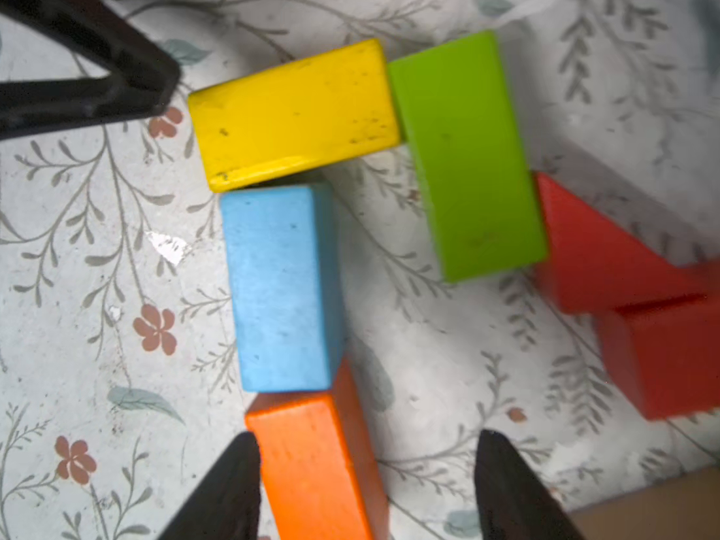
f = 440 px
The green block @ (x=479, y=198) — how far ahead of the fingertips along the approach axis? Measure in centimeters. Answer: Around 4.7cm
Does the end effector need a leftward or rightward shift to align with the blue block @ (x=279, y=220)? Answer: Left
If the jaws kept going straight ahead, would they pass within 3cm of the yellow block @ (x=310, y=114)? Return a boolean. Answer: False
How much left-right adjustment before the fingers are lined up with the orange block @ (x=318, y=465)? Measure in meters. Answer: Left by 0.018m
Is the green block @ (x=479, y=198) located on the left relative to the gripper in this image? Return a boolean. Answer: False
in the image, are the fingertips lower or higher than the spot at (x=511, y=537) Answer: Higher
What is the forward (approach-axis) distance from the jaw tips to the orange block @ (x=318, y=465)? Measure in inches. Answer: Around 0.9in
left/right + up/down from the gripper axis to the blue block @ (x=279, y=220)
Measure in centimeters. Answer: Left by 2.9cm and up by 2.8cm
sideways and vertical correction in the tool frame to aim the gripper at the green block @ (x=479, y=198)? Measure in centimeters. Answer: Right by 2.8cm and up by 3.6cm
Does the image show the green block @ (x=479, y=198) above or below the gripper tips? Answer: Above
